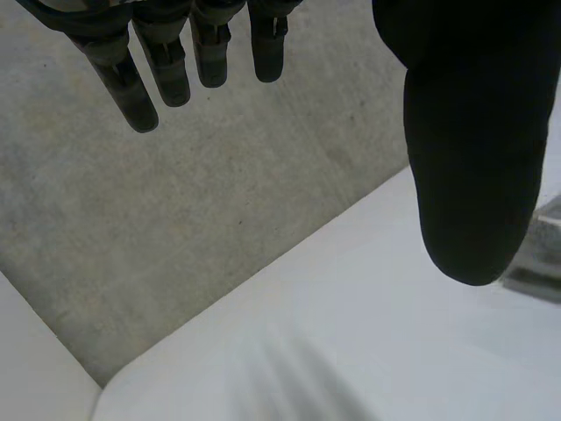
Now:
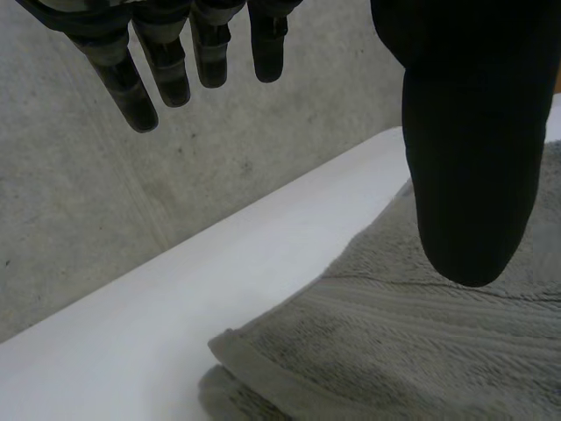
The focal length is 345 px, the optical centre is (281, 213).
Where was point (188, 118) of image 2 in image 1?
[356, 87]
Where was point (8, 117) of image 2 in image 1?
[230, 108]
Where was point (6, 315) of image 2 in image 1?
[243, 262]
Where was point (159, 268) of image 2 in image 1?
[352, 220]
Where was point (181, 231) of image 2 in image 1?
[358, 190]
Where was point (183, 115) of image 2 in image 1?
[351, 85]
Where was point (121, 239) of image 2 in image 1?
[313, 199]
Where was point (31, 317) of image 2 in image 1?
[258, 263]
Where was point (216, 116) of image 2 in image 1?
[379, 81]
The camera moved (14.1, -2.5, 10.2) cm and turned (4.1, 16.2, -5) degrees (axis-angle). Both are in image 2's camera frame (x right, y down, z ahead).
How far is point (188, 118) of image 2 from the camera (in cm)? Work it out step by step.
Same point in image 1: (356, 87)
Lens distortion: small
Corrected for the turn = (356, 87) rotated by (-4.1, -16.2, 5) degrees = (266, 120)
Parallax in x = 266 - 188 = 78 px
Pixels from centre = 266 - 281 = -15 px
Depth = (focal length * move right - pixels from centre * move ahead) / parallax = (345 * 14.1 - (-15) * 10.2) / 78 = (4864.5 - (-153)) / 78 = 5017.5 / 78 = 64.3 cm
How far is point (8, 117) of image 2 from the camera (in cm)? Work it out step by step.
Same point in image 1: (230, 108)
Lens distortion: small
Corrected for the turn = (230, 108) rotated by (-4.1, -16.2, 5) degrees = (135, 118)
Parallax in x = 135 - 8 = 127 px
Pixels from centre = 135 - 281 = -146 px
Depth = (focal length * move right - pixels from centre * move ahead) / parallax = (345 * 14.1 - (-146) * 10.2) / 127 = (4864.5 - (-1489.2)) / 127 = 6353.7 / 127 = 50.0 cm
